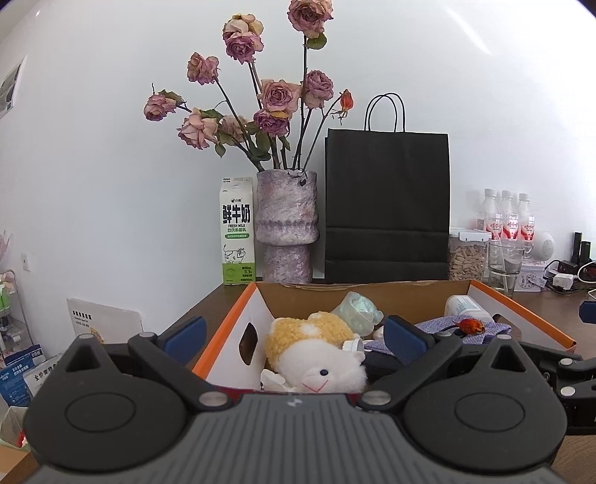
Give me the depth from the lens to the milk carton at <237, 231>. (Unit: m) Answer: 0.580
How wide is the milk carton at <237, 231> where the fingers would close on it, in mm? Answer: 72
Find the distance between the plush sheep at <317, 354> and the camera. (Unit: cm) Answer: 23.1
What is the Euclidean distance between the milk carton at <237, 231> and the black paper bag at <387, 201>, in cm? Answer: 31.3
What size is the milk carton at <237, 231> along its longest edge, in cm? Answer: 23.2
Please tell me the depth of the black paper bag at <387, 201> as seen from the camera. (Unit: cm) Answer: 51.9
